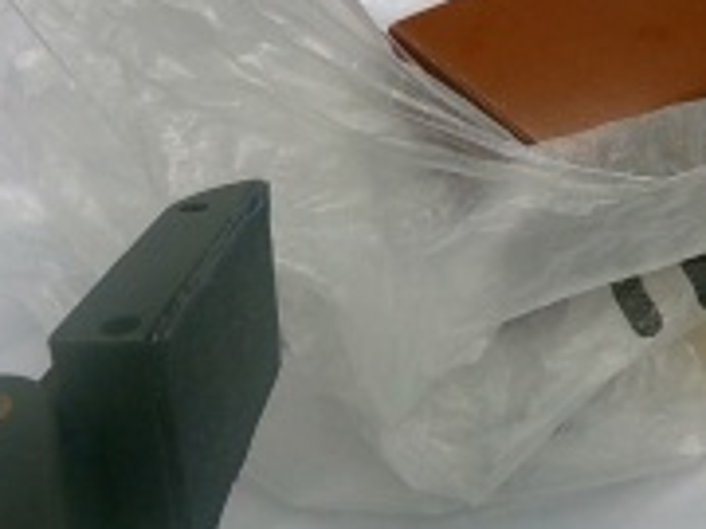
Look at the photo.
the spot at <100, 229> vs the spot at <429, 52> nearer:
spot at <429, 52>
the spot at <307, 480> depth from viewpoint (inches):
6.4
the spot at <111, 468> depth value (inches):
3.1
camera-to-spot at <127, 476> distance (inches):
3.1
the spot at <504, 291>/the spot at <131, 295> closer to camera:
spot at <131, 295>
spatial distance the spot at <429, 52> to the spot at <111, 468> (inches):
4.1
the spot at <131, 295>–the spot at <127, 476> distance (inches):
0.7
